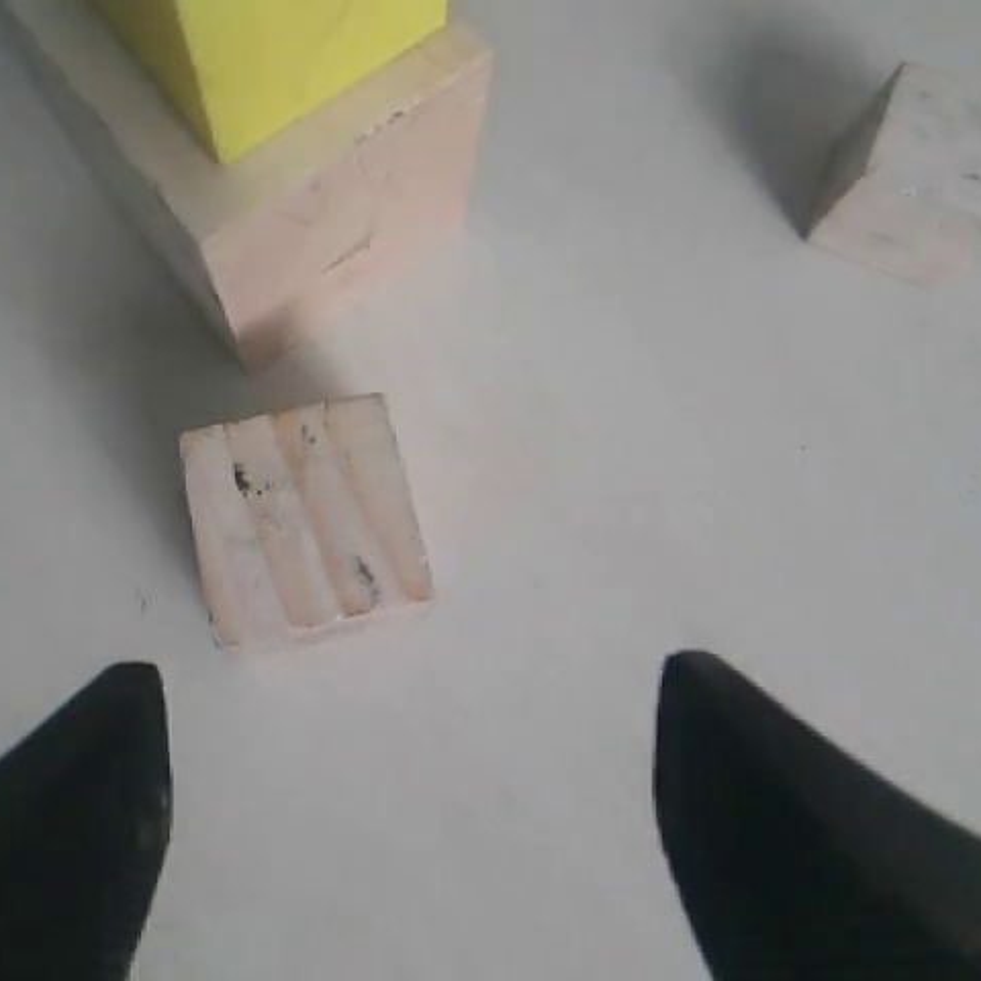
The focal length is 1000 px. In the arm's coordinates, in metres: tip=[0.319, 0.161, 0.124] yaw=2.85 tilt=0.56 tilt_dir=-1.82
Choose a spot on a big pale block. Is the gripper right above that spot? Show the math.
Big pale block: at (301, 499)
Where the gripper would land: (408, 693)
Error right in the image ≈ -0.025 m
Error up in the image ≈ 0.044 m
Image right, in the arm's axes = (cos(yaw), sin(yaw)) = (cos(2.85), sin(2.85)) = (-0.958, 0.287)
Image up, in the arm's axes = (-sin(yaw), cos(yaw)) = (-0.287, -0.958)
Move = error right × image right + error up × image up = -0.025 × (-0.958, 0.287) + 0.044 × (-0.287, -0.958) = (0.011, -0.049) m
Goal = tip + move = (0.319, 0.161) + (0.011, -0.049) = (0.330, 0.112) m
Distance to move = √(0.011² + (-0.049)²) = 0.050 m
Lined up (within 0.02 m)? 0.050 ≥ 0.02, so no
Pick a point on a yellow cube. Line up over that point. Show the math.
Yellow cube: at (242, 66)
Where the gripper would land: (408, 693)
Error right in the image ≈ -0.032 m
Error up in the image ≈ 0.118 m
Image right, in the arm's axes = (cos(yaw), sin(yaw)) = (cos(2.85), sin(2.85)) = (-0.958, 0.287)
Image up, in the arm's axes = (-sin(yaw), cos(yaw)) = (-0.287, -0.958)
Move = error right × image right + error up × image up = -0.032 × (-0.958, 0.287) + 0.118 × (-0.287, -0.958) = (-0.003, -0.122) m
Goal = tip + move = (0.319, 0.161) + (-0.003, -0.122) = (0.316, 0.039) m
Distance to move = √((-0.003)² + (-0.122)²) = 0.122 m
Lined up before the move (within 0.02 m)? 0.122 ≥ 0.02, so no
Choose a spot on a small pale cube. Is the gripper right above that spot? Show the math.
Small pale cube: at (922, 182)
Where the gripper would land: (408, 693)
Error right in the image ≈ 0.132 m
Error up in the image ≈ 0.131 m
Image right, in the arm's axes = (cos(yaw), sin(yaw)) = (cos(2.85), sin(2.85)) = (-0.958, 0.287)
Image up, in the arm's axes = (-sin(yaw), cos(yaw)) = (-0.287, -0.958)
Move = error right × image right + error up × image up = 0.132 × (-0.958, 0.287) + 0.131 × (-0.287, -0.958) = (-0.164, -0.088) m
Goal = tip + move = (0.319, 0.161) + (-0.164, -0.088) = (0.155, 0.073) m
Distance to move = √((-0.164)² + (-0.088)²) = 0.186 m
Lined up (within 0.02 m)? 0.186 ≥ 0.02, so no
